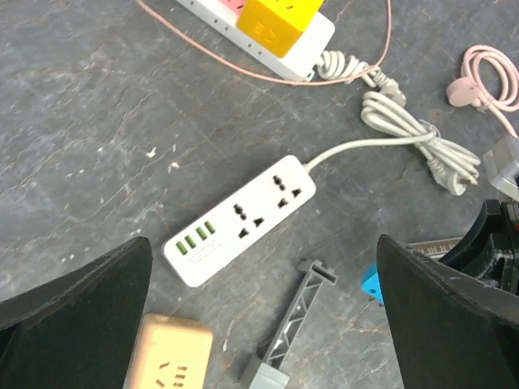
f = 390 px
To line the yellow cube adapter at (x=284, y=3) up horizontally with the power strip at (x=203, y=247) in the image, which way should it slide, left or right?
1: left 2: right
1
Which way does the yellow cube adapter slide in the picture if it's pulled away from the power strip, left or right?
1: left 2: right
2
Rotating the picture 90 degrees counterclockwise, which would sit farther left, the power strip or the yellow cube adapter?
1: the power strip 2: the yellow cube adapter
2
